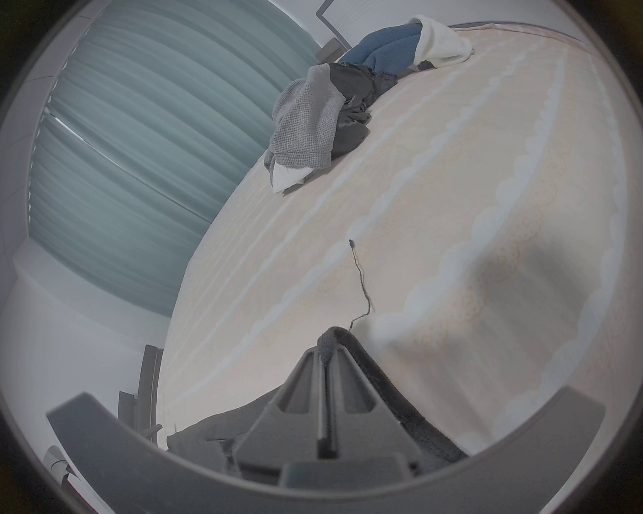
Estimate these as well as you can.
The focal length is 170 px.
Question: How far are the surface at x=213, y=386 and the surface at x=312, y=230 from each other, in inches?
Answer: 10.3

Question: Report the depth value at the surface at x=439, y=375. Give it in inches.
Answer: 2.5

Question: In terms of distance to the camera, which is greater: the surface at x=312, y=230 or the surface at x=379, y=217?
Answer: surface at x=312, y=230

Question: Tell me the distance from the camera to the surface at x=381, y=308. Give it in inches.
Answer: 4.0

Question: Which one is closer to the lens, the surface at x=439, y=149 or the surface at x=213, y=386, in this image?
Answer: surface at x=439, y=149

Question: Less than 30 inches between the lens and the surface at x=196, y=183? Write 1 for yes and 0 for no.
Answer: 0

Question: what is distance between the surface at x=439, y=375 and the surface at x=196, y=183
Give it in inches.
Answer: 61.7

